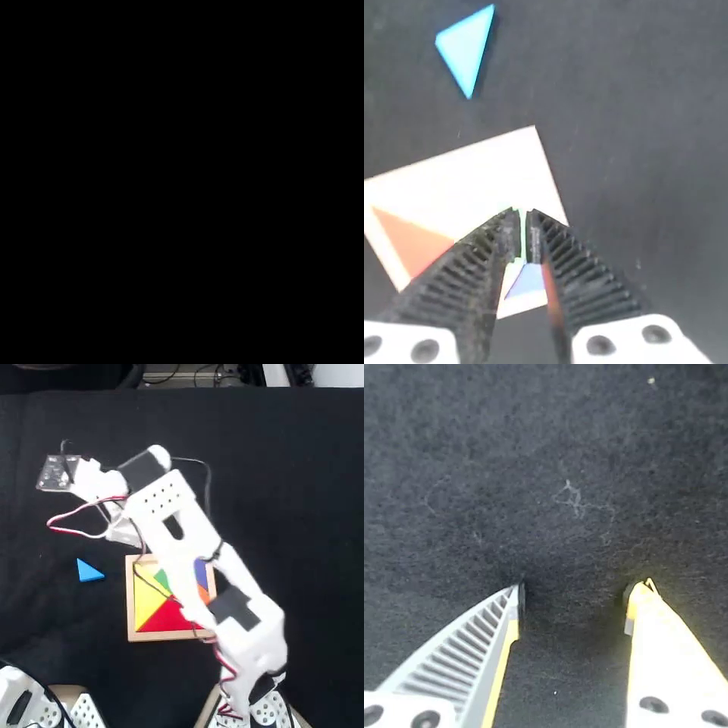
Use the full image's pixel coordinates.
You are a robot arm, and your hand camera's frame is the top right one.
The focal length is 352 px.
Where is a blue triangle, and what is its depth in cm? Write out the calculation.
Position in the image: (466, 47)
Edge pixels: (435, 39), (484, 52)
Span in the image = √((484 - 435)² + (52 - 39)²) = 51 px
Actual span ≈ 2.8 cm
Distance from the camera = focal length × actual span / span in the image = 352 × 2.8 / 51 = 19.3 cm
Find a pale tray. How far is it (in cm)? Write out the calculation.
Position in the image: (478, 178)
Edge pixels: (368, 240), (548, 168)
Span in the image = √((548 - 368)² + (240 - 168)²) = 194 px
Actual span ≈ 12.9 cm
Distance from the camera = focal length × actual span / span in the image = 352 × 12.9 / 194 = 23.4 cm
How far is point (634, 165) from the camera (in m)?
0.240
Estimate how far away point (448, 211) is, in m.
0.234
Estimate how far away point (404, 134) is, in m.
0.216
